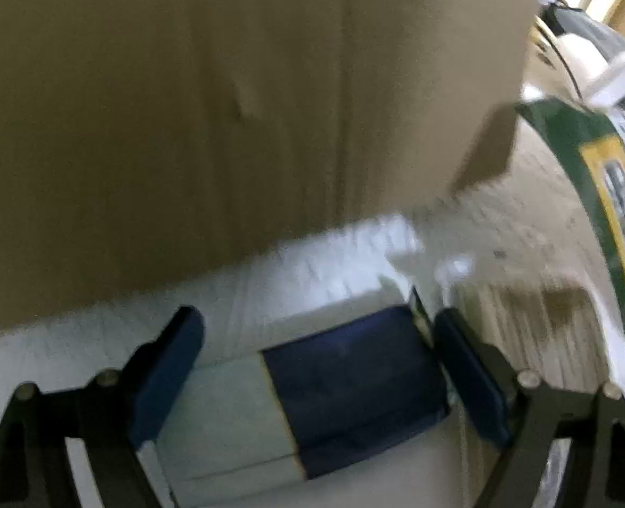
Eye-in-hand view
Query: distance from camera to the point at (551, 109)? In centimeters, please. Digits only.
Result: 9.6
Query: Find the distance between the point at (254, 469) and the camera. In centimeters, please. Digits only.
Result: 9.2
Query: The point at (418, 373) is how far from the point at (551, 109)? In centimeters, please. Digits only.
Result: 11.6
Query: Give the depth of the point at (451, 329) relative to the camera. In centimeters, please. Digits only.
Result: 10.1
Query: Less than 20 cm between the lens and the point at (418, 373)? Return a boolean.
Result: True
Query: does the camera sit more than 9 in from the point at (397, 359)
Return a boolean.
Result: False
